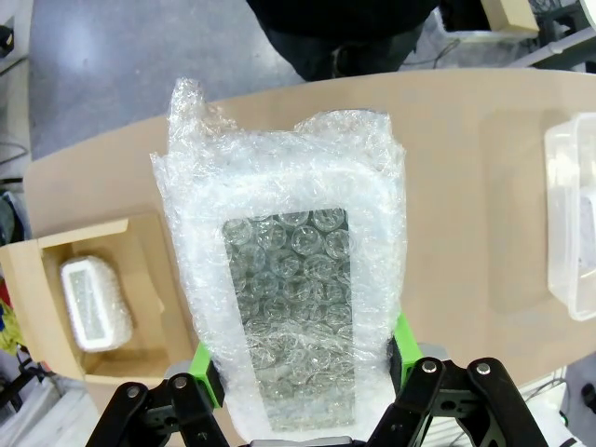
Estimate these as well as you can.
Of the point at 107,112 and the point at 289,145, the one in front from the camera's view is the point at 289,145.
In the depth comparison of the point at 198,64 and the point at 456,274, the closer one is the point at 456,274.
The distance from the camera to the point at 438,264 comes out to 48.7 cm.
